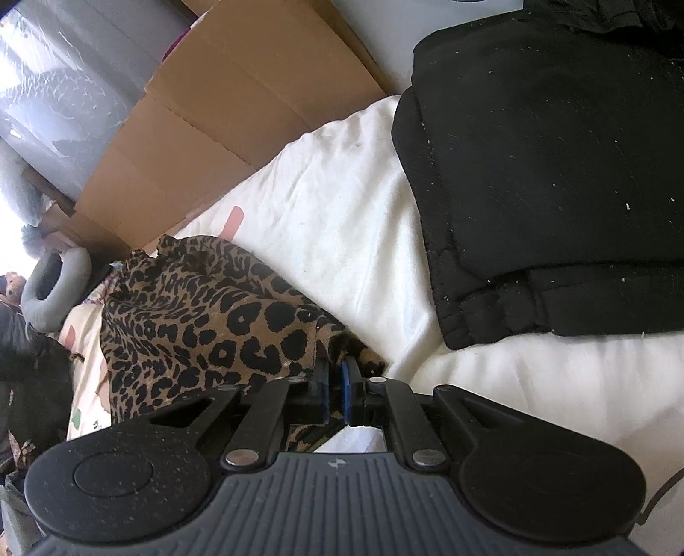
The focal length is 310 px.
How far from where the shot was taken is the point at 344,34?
261mm

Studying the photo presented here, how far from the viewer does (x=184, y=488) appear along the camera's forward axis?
4.3 cm

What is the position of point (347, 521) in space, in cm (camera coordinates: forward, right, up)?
(4.0, 0.1, -3.6)

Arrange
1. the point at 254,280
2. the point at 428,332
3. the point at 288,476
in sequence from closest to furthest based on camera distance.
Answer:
1. the point at 288,476
2. the point at 428,332
3. the point at 254,280

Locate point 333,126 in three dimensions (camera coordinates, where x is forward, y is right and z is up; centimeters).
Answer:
(32.4, -0.5, 18.4)

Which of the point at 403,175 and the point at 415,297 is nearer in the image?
the point at 415,297

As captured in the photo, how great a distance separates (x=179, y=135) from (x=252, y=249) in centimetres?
26.2

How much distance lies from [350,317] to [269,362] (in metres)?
0.06

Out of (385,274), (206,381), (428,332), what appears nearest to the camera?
(428,332)

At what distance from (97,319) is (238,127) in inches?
21.66

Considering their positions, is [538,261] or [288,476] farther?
[538,261]

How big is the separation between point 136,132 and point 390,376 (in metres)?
0.53

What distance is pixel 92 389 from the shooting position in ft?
1.42

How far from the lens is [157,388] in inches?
9.76

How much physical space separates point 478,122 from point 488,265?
9.8cm

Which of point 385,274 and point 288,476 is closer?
point 288,476

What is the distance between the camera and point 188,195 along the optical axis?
0.53 m

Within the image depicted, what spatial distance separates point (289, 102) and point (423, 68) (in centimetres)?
18.5

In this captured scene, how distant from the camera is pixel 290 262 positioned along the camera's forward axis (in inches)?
10.20

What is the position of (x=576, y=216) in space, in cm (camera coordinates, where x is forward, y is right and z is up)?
(10.8, 10.5, 3.3)

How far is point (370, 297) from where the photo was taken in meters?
0.19

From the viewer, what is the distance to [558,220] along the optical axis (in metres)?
0.11

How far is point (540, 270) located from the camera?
0.386 feet
